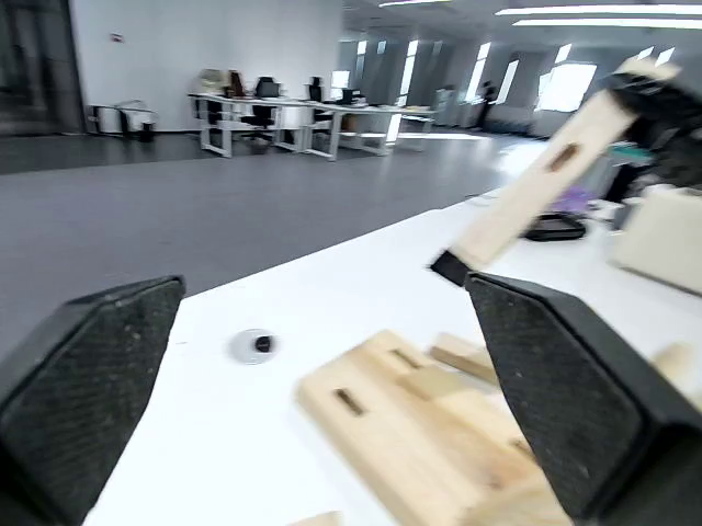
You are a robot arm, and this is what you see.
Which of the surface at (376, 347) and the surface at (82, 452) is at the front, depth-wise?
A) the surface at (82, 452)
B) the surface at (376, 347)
A) the surface at (82, 452)
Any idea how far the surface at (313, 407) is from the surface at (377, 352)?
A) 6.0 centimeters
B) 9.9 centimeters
B) 9.9 centimeters
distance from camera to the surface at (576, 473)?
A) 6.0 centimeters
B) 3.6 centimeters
A) 6.0 centimeters
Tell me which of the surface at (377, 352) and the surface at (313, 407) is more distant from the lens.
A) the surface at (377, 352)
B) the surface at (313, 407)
A) the surface at (377, 352)
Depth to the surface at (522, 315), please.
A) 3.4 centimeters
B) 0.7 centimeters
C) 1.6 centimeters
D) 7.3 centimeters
D) 7.3 centimeters
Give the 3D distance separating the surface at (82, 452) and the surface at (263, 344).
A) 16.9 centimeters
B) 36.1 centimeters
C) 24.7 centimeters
B) 36.1 centimeters
